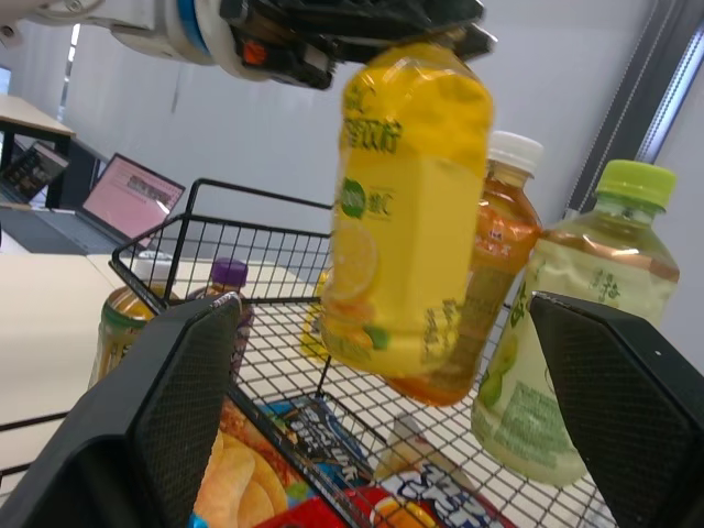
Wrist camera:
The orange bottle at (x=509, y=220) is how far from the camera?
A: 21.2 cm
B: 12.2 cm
A
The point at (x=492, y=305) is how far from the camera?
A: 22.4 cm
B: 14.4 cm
A
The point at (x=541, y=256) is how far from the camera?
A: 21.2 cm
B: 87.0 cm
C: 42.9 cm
A
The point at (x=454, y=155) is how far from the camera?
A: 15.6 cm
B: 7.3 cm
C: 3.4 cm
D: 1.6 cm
A
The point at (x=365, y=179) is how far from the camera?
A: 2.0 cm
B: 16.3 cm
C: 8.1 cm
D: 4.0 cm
B
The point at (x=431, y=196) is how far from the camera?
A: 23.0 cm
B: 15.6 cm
B
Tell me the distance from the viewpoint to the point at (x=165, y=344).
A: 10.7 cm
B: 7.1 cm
B
